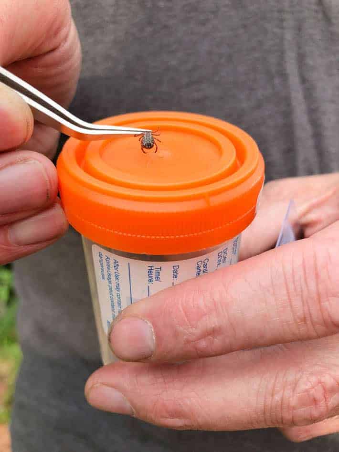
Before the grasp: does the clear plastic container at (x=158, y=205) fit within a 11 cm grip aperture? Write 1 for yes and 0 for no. 1
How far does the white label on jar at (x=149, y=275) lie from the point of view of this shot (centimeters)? 19.7 cm.
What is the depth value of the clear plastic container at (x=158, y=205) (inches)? 7.1 in.
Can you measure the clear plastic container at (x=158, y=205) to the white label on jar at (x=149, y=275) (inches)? 1.1 in.
